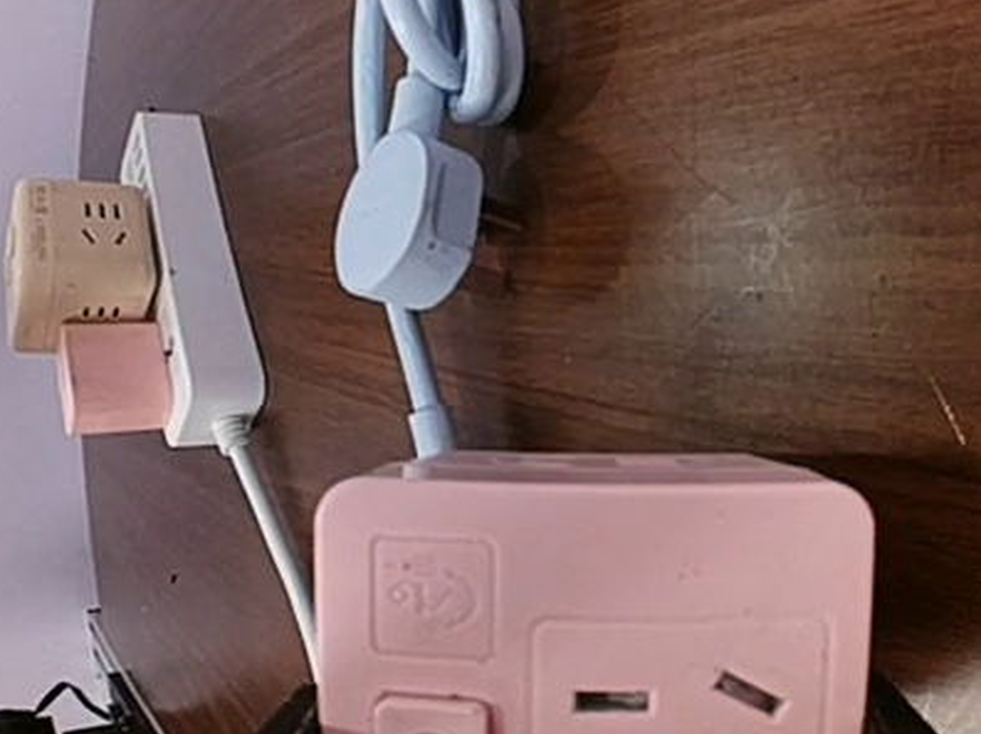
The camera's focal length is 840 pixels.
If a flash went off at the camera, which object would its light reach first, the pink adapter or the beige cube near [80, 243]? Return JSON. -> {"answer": "the pink adapter"}
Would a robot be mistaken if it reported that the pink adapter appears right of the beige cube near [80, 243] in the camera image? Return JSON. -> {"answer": "no"}
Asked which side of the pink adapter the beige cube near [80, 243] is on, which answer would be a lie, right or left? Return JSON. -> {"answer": "right"}
